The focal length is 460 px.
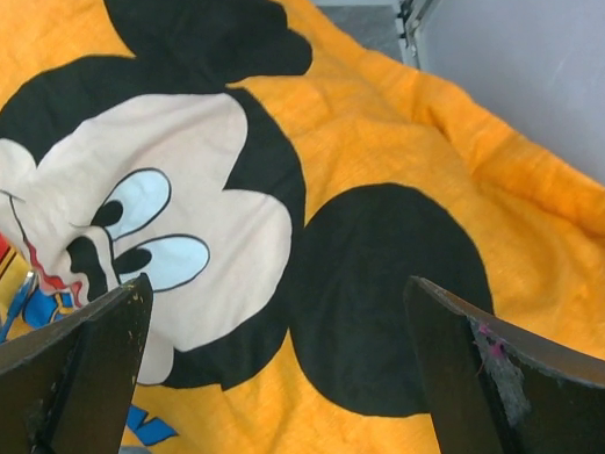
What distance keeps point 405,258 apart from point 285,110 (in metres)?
0.122

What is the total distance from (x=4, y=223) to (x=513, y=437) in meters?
0.379

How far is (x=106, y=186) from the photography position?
0.312 m

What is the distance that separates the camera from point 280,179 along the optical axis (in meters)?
0.290

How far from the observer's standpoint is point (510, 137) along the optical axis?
346mm

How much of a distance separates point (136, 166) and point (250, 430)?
7.82 inches

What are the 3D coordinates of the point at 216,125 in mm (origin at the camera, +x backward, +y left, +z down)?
(-298, 57, -67)

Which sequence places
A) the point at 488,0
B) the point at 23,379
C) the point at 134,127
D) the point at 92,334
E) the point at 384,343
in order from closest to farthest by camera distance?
the point at 23,379 → the point at 92,334 → the point at 384,343 → the point at 134,127 → the point at 488,0

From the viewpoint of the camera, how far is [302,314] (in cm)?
28.4

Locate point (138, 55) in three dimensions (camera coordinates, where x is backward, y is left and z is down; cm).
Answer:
(-31.2, 11.5, -12.0)

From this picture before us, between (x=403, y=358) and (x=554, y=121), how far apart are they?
0.246m

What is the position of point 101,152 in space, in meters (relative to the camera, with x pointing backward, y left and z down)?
(-0.305, 0.138, -0.051)

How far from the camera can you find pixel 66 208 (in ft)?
1.060

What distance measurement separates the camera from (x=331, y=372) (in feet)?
0.931

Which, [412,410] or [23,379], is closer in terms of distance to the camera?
[23,379]

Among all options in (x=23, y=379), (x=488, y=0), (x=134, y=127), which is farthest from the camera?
(x=488, y=0)

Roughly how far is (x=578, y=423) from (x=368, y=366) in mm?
224

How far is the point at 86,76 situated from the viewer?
309mm

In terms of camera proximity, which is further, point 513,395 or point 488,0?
point 488,0

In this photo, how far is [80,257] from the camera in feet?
1.123

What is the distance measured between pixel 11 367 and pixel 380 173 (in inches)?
9.74

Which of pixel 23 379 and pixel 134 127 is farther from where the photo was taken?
pixel 134 127

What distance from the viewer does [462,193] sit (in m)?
0.303
